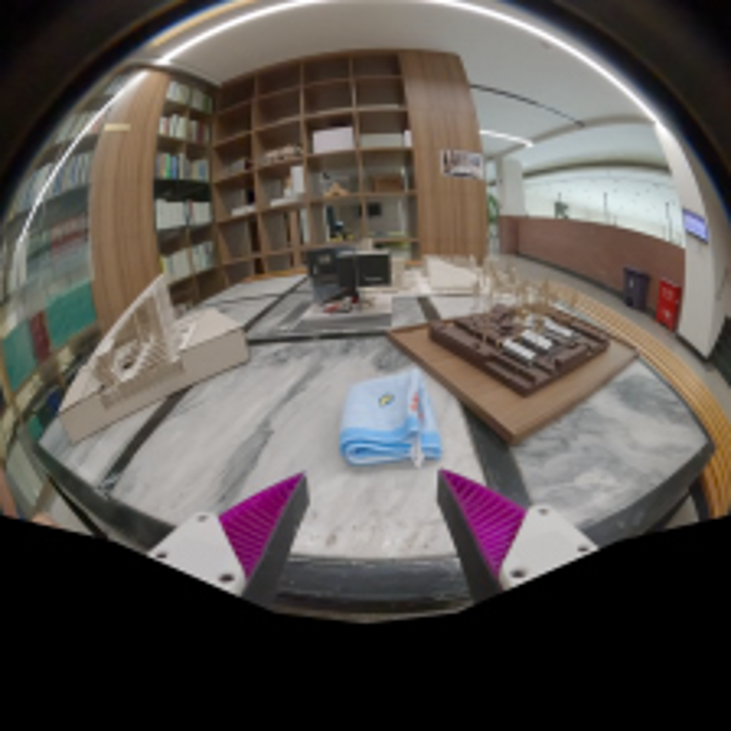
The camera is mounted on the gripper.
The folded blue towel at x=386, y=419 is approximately 4.6 in in width.
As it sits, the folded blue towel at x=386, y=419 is 2.5 in tall.
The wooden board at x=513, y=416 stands 0.8 in high.
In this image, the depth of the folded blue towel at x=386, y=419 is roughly 14.5 in.
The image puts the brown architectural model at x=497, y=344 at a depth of 21.2 in.
